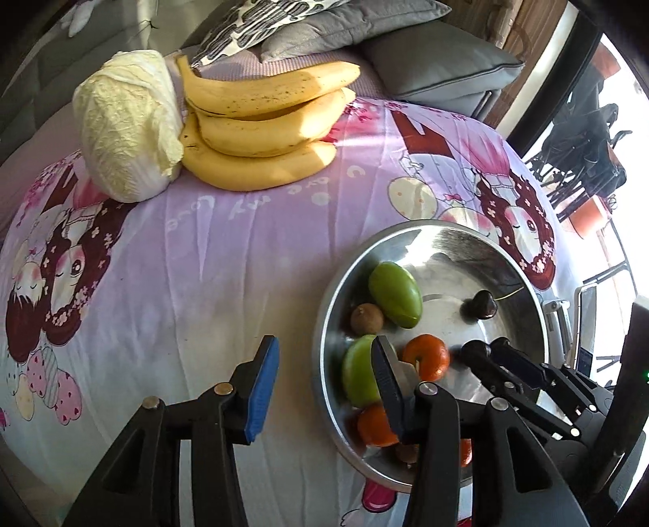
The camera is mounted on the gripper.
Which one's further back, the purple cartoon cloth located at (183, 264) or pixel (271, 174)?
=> pixel (271, 174)
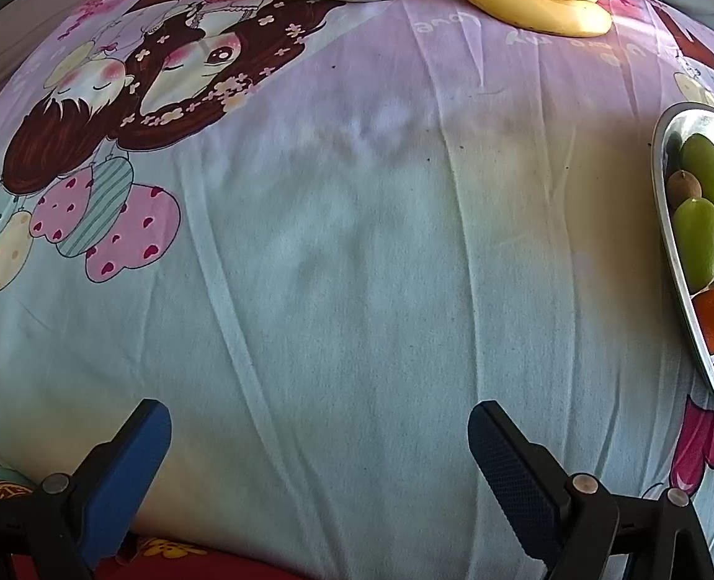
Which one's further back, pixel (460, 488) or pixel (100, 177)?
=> pixel (100, 177)
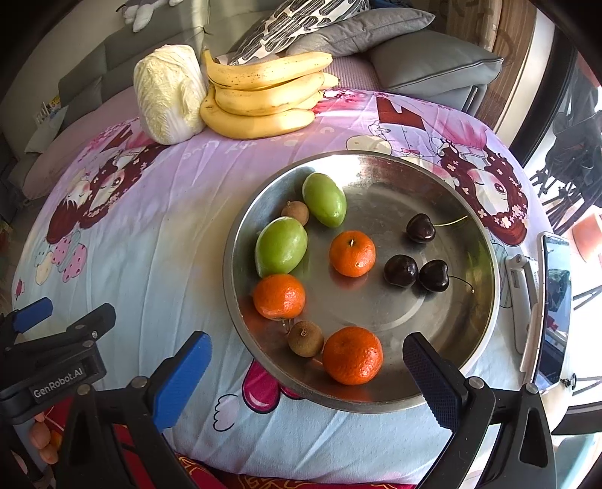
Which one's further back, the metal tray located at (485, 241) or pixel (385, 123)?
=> pixel (385, 123)
